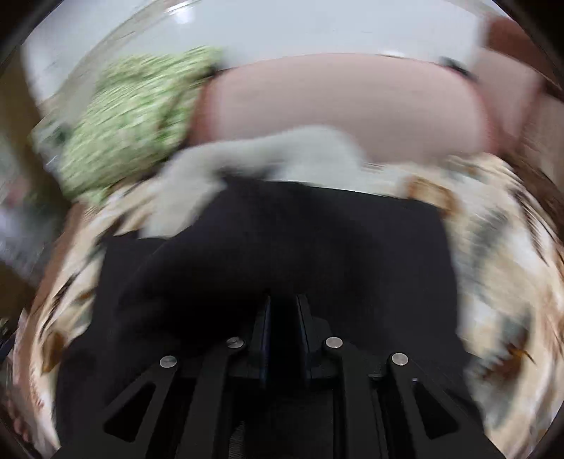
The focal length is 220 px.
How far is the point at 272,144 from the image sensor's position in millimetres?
295

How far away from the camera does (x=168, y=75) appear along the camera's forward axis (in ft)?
1.034

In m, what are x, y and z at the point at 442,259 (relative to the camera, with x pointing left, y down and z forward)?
(-0.173, 0.016, 0.181)

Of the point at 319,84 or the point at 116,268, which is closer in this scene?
the point at 116,268

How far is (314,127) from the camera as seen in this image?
27.1 centimetres

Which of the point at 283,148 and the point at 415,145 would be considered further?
the point at 415,145

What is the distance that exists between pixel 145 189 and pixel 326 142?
1.337 feet

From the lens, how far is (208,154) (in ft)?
1.026

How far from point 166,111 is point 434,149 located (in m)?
0.556

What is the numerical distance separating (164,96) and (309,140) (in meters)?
0.312

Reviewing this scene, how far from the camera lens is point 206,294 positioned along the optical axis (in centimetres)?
11.2

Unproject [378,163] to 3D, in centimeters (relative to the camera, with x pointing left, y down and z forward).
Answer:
(-20.4, -16.4, 38.9)

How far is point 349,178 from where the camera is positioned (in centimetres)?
23.1

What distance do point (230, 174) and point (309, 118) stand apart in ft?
0.608

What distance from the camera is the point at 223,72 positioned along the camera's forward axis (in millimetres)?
410

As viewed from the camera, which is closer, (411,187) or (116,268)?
(116,268)

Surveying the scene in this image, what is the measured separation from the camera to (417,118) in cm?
31.0
